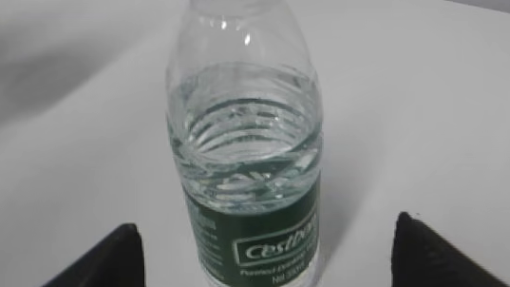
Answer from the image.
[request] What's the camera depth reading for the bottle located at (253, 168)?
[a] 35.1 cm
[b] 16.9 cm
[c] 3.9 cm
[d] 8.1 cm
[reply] b
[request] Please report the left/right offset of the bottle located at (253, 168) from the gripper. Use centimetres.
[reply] left 0.5 cm
